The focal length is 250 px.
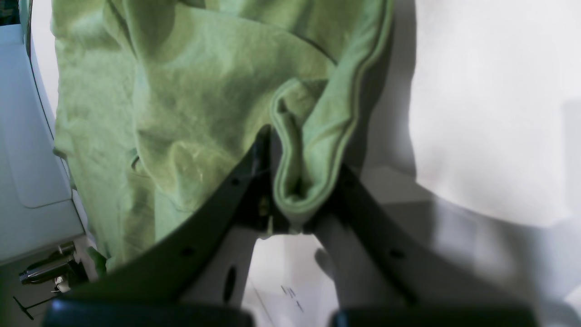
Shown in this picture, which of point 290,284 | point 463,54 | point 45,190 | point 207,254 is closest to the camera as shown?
point 207,254

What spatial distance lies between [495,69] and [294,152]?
2.76 inches

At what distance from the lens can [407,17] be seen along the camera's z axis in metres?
0.090

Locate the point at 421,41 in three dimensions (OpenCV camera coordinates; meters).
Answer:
(0.047, -0.044, 0.089)

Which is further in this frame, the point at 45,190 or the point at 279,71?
the point at 45,190

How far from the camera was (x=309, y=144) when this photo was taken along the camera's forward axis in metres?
0.092

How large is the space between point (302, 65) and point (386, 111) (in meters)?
0.041

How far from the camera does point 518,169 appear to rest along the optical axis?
0.079 meters

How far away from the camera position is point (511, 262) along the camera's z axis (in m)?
0.084

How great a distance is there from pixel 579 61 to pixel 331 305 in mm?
133

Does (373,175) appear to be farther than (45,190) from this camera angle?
No

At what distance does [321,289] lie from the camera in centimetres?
13.2

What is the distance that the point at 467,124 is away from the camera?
0.281 feet

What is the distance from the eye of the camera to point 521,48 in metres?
0.073

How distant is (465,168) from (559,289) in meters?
0.045

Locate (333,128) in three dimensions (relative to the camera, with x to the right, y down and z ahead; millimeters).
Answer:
(15, -12, 87)

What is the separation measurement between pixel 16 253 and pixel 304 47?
0.848 m

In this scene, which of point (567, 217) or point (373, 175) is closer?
point (567, 217)

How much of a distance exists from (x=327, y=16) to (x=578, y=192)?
0.330ft

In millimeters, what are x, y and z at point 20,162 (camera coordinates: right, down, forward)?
(-648, -3, 584)

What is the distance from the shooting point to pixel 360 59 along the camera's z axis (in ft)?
0.287

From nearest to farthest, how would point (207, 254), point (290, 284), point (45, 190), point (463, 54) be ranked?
point (207, 254), point (463, 54), point (290, 284), point (45, 190)

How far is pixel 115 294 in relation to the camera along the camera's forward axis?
4.6cm
